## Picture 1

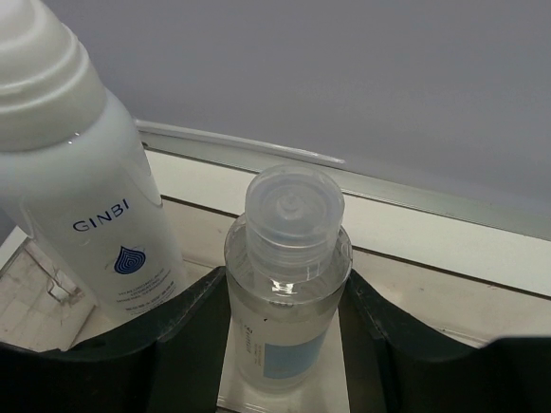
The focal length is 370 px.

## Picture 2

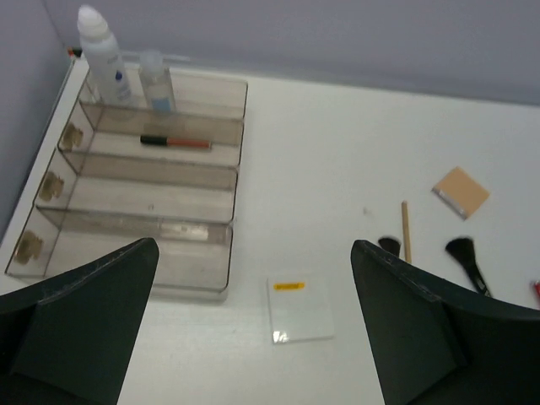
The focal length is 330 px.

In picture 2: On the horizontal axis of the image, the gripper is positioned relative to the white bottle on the right.
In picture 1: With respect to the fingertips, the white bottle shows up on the left side of the frame.
